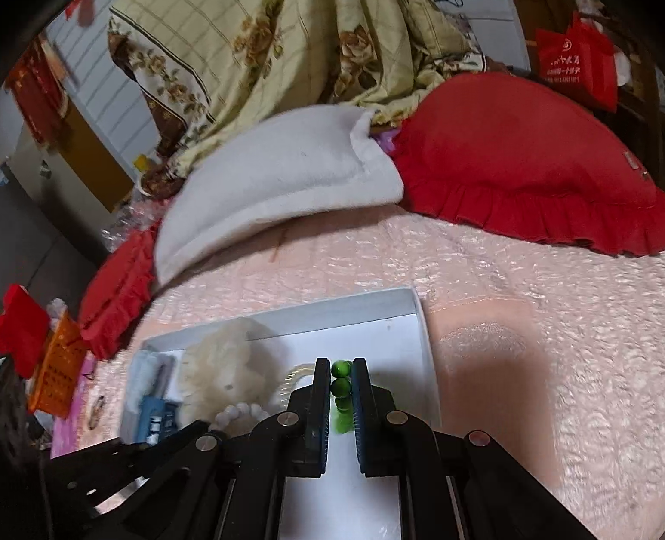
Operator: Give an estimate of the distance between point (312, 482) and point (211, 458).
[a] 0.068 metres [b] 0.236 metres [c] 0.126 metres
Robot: [c]
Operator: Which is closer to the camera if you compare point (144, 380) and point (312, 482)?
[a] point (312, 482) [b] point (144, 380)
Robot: [a]
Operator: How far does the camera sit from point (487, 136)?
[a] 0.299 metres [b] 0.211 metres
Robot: [b]
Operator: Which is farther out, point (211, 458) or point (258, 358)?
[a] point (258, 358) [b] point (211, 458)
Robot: [a]
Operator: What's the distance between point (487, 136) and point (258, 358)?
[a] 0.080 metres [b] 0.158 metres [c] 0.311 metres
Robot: [c]
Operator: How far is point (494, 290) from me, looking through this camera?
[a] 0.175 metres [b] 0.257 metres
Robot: [a]
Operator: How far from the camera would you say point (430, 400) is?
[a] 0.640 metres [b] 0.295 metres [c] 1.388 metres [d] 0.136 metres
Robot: [d]
